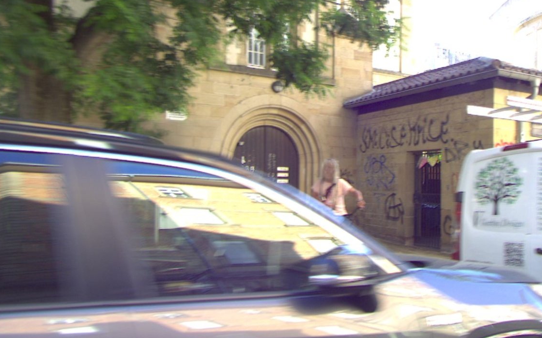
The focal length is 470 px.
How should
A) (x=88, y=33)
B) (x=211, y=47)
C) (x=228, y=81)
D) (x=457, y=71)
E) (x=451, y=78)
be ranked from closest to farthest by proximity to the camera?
(x=211, y=47) → (x=88, y=33) → (x=457, y=71) → (x=451, y=78) → (x=228, y=81)

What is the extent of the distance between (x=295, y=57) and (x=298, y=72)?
77cm

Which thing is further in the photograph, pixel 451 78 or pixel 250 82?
pixel 250 82

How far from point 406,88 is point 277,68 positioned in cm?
432

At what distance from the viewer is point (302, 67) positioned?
661 cm

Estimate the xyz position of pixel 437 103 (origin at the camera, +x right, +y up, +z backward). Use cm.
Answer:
(350, 133, -966)

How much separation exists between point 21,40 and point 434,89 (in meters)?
7.86

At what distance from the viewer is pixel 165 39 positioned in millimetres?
5205

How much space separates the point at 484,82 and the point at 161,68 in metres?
6.01

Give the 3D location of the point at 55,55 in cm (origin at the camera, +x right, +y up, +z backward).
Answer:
(-197, 101, -460)

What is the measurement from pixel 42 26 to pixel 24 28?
0.20 meters

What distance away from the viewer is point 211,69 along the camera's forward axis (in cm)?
1074

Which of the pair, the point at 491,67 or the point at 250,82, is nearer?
the point at 491,67

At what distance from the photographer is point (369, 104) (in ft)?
38.8

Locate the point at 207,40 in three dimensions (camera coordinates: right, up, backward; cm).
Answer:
(-60, 119, -467)

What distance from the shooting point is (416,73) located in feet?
34.7

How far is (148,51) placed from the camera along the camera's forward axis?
5207mm

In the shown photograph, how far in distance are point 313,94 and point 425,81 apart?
3.22 m

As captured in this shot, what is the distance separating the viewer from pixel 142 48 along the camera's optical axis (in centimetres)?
521

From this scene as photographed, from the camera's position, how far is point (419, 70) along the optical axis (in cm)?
1112

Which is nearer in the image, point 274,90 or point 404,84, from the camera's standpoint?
point 404,84

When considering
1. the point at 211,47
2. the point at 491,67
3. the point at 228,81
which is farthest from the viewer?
the point at 228,81

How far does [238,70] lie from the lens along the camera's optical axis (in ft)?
36.4
